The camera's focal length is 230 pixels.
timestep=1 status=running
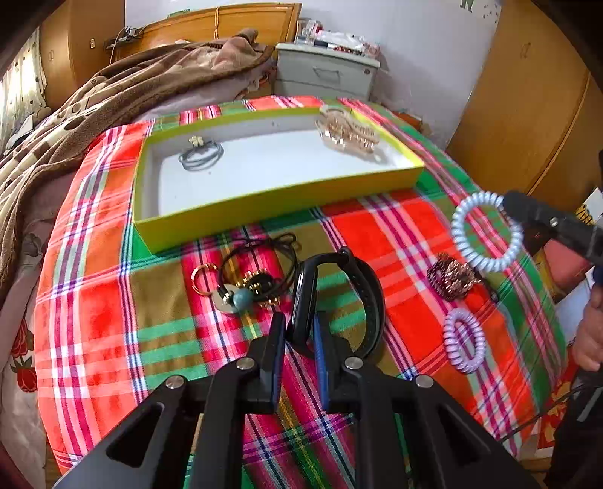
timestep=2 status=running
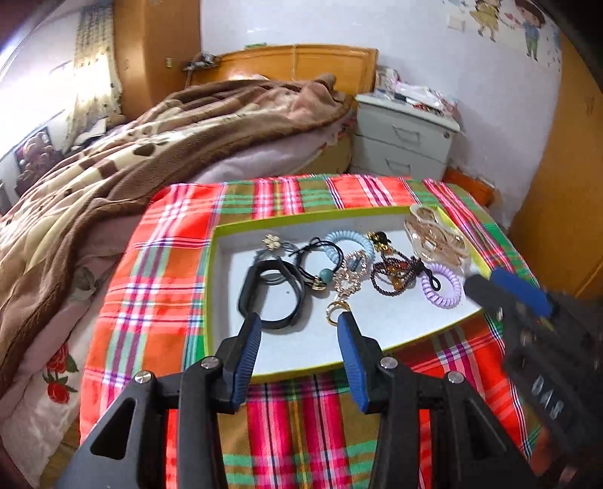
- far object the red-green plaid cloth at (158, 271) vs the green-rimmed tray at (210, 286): The red-green plaid cloth.
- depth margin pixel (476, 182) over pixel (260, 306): 63.4 cm.
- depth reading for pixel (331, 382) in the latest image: 15.3 cm.
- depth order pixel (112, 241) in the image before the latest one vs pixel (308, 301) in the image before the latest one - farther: Pixel (112, 241) in the image before the latest one.
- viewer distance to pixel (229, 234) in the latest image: 23.2 cm.
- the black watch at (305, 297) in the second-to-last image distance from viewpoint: 11.5 cm.
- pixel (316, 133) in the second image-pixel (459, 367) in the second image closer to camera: Pixel (459, 367) in the second image.
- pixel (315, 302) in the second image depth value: 20.0 cm.
